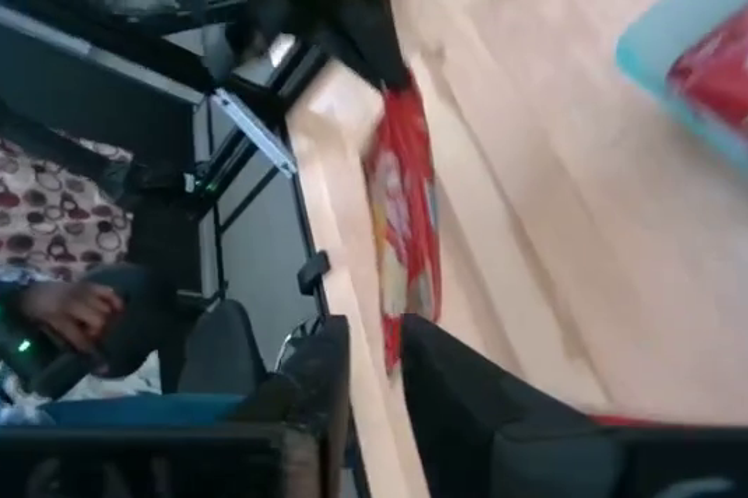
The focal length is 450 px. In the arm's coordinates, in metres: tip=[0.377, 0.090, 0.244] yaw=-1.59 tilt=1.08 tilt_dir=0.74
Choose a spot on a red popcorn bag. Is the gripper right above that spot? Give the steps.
Red popcorn bag: pixel (722, 72)
Spot straight below the gripper: (695, 378)
Gap right in the picture ≈ 0.055 m
Gap up in the picture ≈ 0.152 m
Picture right, in the arm's axes = (cos(yaw), sin(yaw)) = (cos(-1.59), sin(-1.59)) = (-0.019, -1.000)
Picture up, in the arm's axes = (-sin(yaw), cos(yaw)) = (1.000, -0.019)
Move = gap right × picture right + gap up × picture up = 0.055 × (-0.019, -1.000) + 0.152 × (1.000, -0.019) = (0.151, -0.058) m
Target = tip + move = (0.377, 0.090) + (0.151, -0.058) = (0.528, 0.032) m
Length of the move = √(0.151² + (-0.058)²) = 0.162 m
Lined up (within 0.02 m)? 0.162 ≥ 0.02, so no
